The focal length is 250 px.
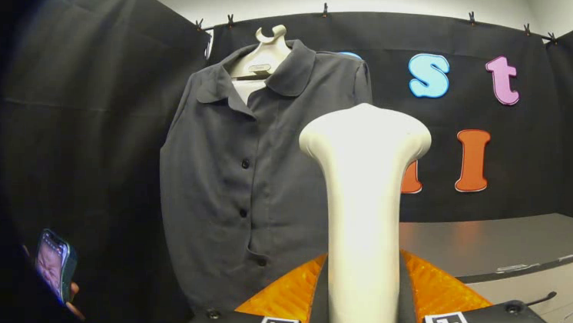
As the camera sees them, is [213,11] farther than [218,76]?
Yes

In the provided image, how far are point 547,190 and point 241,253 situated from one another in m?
1.359

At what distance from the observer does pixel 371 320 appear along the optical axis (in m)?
0.081

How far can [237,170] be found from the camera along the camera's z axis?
0.451m

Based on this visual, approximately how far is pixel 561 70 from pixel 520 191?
0.856m

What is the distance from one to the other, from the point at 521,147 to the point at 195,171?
4.251ft

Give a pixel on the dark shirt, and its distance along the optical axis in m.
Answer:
(248, 172), 0.442 m

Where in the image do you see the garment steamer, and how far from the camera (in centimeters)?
(363, 232), 11.0 centimeters

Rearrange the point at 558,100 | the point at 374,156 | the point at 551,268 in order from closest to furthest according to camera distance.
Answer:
the point at 374,156
the point at 551,268
the point at 558,100

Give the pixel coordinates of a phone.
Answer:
(54, 264)

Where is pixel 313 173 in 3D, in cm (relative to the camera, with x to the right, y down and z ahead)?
(4.3, 2.2, 40.4)

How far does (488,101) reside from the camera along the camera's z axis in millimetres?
850

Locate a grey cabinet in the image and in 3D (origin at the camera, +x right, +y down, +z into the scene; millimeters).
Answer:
[518, 249], at (414, 208, 296)

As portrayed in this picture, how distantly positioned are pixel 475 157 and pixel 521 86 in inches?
20.68

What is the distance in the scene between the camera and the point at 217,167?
468 mm

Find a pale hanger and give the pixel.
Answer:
(265, 53)

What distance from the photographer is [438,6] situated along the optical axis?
3.973 feet

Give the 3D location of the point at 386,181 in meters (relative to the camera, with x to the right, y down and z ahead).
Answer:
(0.051, 0.012, 0.121)

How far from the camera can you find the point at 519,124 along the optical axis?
791 mm

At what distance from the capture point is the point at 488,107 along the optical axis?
0.851 meters

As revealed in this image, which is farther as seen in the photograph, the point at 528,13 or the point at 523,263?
the point at 528,13

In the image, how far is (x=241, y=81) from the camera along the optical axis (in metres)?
0.498
